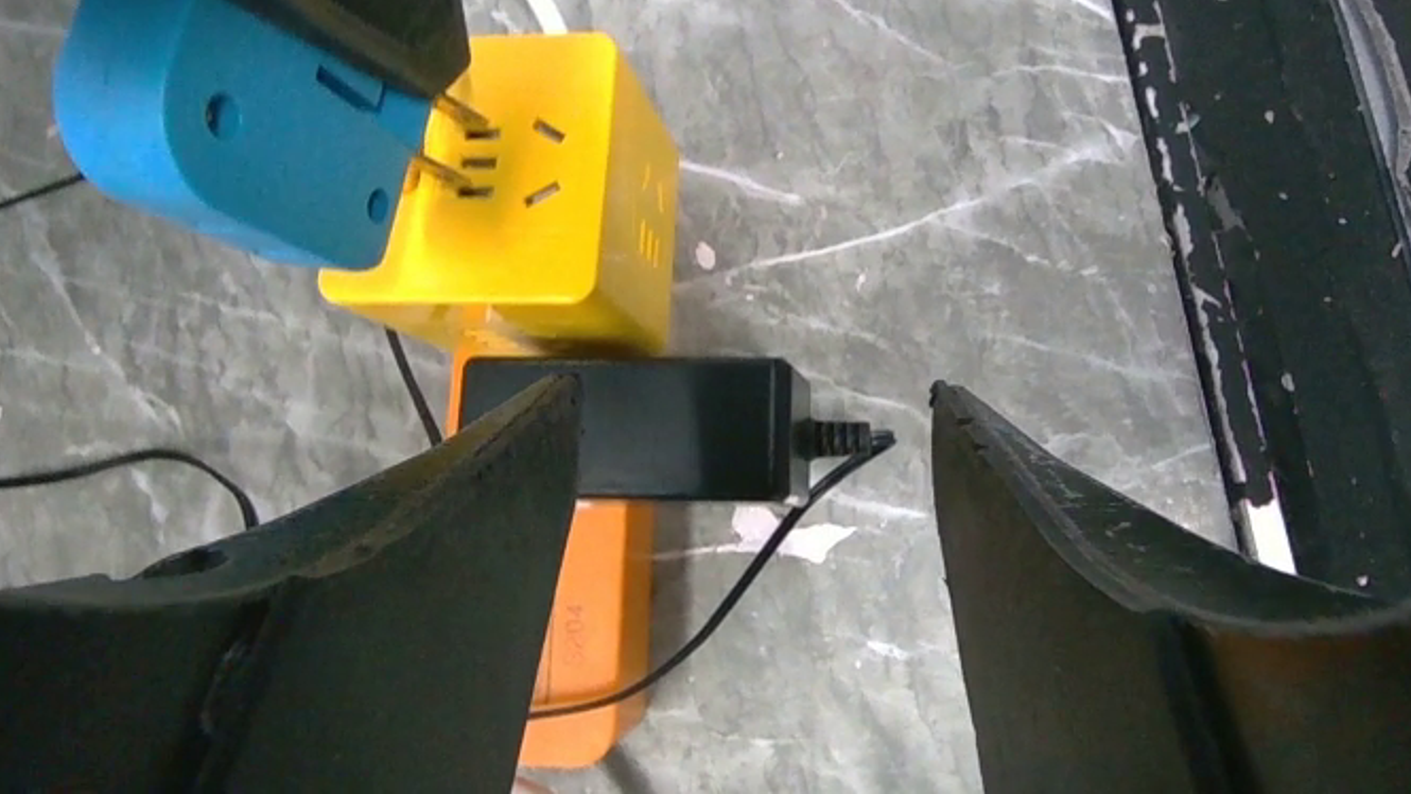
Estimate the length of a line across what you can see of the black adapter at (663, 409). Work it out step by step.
Actual size ≈ 2.9 cm
Edge pixels: (663, 359), (663, 499)
Size in pixels = 499 − 359 = 140 px
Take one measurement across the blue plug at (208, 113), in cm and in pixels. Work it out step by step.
Actual size ≈ 5.0 cm
Edge pixels: (65, 42), (395, 207)
Size in pixels = √((395 − 65)² + (207 − 42)²) = 369 px
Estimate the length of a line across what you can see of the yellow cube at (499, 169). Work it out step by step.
Actual size ≈ 6.6 cm
Edge pixels: (496, 341), (502, 36)
Size in pixels = √((502 − 496)² + (341 − 36)²) = 305 px
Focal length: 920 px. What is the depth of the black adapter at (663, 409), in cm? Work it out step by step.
Distance = focal length × actual size ÷ size in pixels = 920 × 2.9 ÷ 140 = 19.1 cm
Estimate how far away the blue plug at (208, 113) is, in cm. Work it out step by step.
Distance = focal length × actual size ÷ size in pixels = 920 × 5.0 ÷ 369 = 12.5 cm
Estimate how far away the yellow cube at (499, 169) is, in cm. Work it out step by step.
Distance = focal length × actual size ÷ size in pixels = 920 × 6.6 ÷ 305 = 19.9 cm
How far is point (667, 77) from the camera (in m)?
0.288
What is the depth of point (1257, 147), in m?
0.266
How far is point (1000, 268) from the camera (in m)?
0.266
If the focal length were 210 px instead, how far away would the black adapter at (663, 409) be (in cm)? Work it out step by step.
Distance = focal length × actual size ÷ size in pixels = 210 × 2.9 ÷ 140 = 4.3 cm
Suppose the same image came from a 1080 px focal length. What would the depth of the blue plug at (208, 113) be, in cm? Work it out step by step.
Distance = focal length × actual size ÷ size in pixels = 1080 × 5.0 ÷ 369 = 14.6 cm
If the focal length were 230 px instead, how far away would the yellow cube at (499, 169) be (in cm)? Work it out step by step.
Distance = focal length × actual size ÷ size in pixels = 230 × 6.6 ÷ 305 = 5.0 cm
